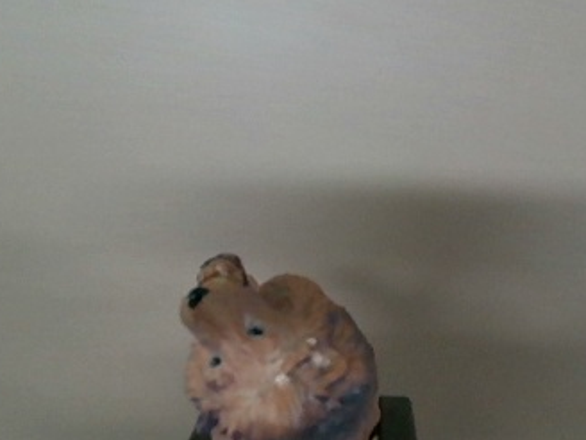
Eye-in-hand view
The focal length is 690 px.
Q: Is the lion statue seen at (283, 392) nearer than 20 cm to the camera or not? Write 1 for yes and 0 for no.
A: 1
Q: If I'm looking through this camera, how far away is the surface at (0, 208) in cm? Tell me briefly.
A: Estimated at 27.0 cm.
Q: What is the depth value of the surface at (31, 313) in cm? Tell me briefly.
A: The depth is 27.7 cm.
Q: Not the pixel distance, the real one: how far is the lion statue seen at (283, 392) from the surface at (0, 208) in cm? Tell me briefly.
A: Straight line: 18.7 cm.
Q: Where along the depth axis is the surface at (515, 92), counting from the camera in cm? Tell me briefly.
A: Estimated at 24.5 cm.
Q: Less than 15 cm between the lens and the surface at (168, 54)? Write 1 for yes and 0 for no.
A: 0
